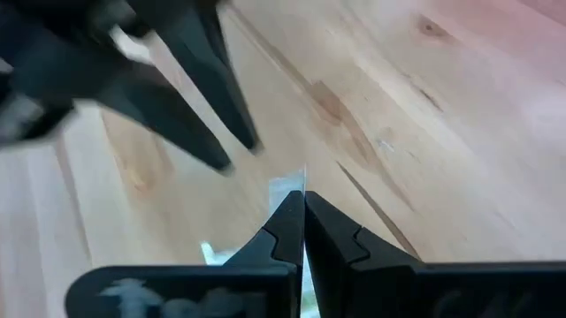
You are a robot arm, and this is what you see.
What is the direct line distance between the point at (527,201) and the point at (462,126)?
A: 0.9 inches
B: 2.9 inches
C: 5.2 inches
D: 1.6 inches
D: 1.6 inches
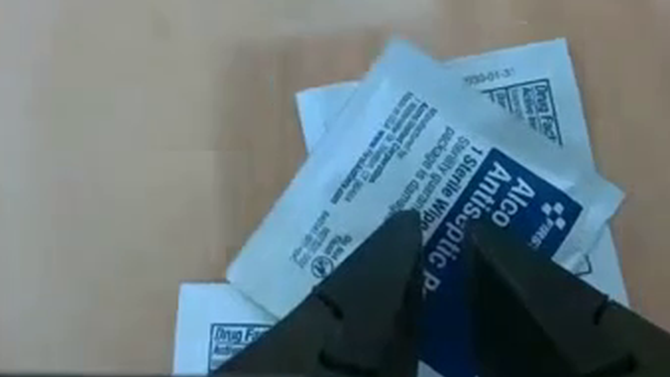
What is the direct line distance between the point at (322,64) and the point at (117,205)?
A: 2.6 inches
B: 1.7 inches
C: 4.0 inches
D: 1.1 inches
B: 1.7 inches
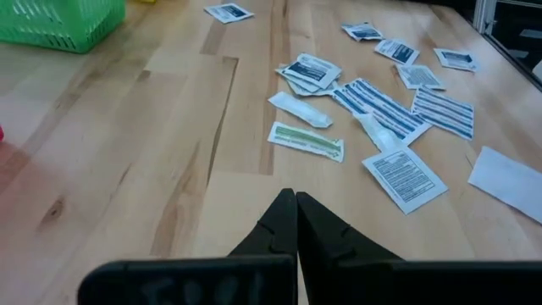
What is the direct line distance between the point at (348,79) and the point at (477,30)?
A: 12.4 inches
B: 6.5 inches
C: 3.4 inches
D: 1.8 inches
A: 12.4 inches
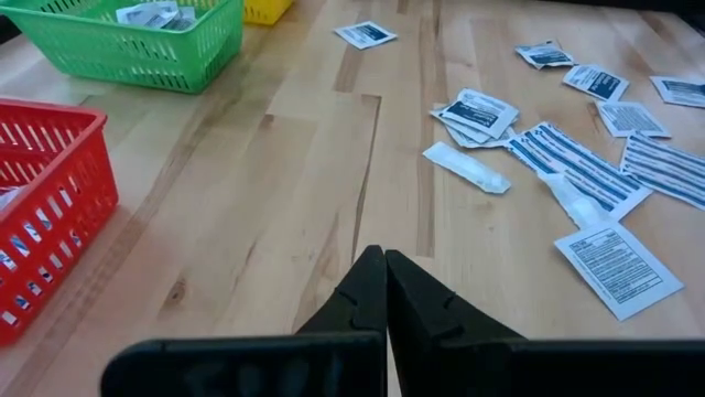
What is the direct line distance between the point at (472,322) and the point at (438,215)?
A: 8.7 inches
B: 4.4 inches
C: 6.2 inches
C: 6.2 inches
